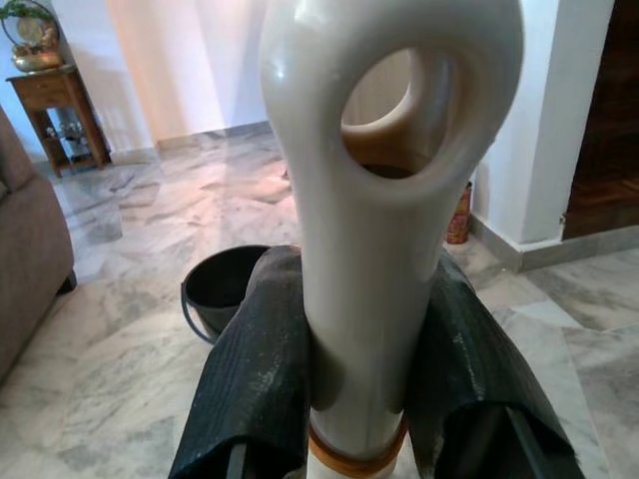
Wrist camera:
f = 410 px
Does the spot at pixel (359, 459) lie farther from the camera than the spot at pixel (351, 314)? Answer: yes
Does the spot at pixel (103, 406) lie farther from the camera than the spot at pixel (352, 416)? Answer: yes
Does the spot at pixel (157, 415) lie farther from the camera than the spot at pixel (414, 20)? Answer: yes
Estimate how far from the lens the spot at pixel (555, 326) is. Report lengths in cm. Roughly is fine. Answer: roughly 112 cm
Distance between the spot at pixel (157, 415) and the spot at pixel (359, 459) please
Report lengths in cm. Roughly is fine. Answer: roughly 113 cm
